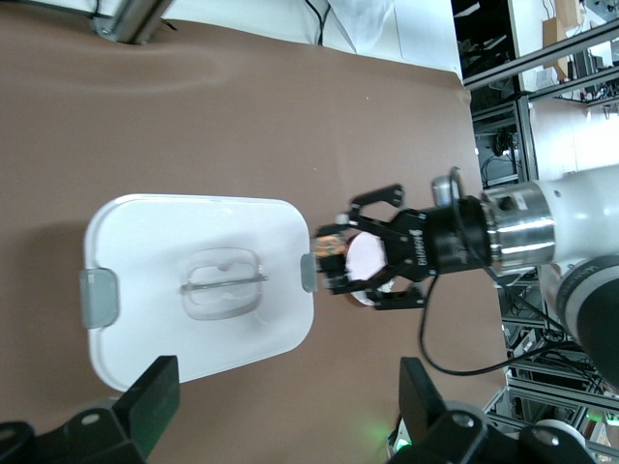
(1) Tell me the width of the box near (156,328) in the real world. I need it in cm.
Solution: I'd say 32.2cm.
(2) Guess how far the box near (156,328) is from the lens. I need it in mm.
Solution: Looks like 452mm.
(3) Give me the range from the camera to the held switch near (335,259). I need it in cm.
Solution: Somewhere near 44.4cm.
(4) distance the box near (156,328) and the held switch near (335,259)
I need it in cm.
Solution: My estimate is 23.2cm.
